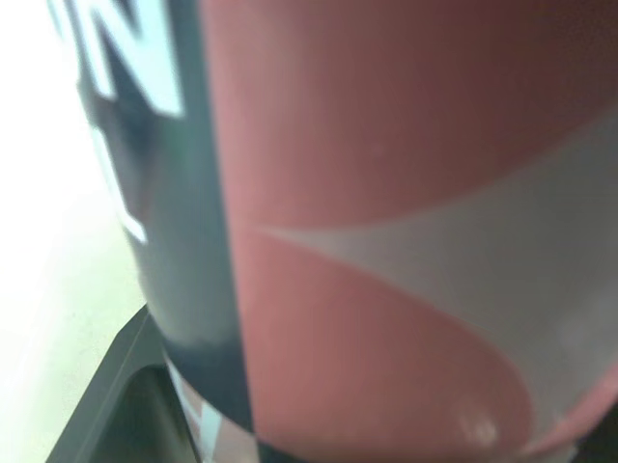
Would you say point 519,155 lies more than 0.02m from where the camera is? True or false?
true
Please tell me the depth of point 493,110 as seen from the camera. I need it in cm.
about 3.7cm
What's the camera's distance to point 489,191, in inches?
about 1.6in
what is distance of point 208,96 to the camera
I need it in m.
about 0.041m
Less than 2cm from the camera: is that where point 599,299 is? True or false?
false
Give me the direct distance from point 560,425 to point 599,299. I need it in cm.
about 2.9cm
